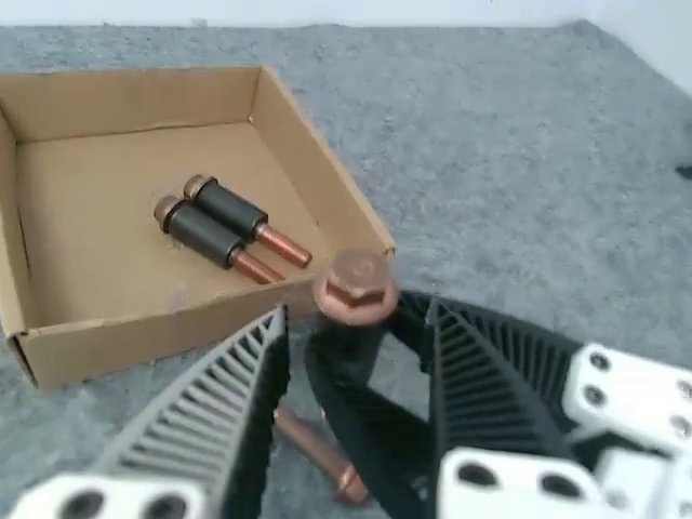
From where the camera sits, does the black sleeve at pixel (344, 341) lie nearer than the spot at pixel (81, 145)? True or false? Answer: true
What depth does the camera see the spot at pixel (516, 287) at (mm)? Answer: 351 mm
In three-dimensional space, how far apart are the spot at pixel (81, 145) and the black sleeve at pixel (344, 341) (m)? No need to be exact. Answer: 0.30 m
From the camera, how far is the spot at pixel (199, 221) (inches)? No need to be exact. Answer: 11 in
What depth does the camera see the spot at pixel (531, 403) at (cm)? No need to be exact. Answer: 9 cm
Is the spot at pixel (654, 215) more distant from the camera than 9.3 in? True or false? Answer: true
